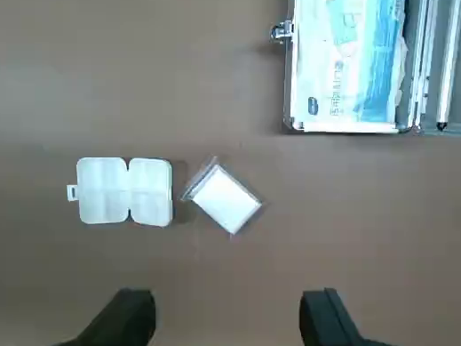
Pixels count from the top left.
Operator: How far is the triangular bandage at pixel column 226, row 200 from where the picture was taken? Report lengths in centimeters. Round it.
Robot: About 56 cm.
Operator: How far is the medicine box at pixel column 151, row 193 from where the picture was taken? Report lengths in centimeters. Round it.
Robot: About 56 cm.
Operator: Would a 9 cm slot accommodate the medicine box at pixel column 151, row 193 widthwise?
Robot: No.
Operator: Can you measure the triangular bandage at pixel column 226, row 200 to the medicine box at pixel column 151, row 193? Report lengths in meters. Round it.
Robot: About 0.12 m apart.
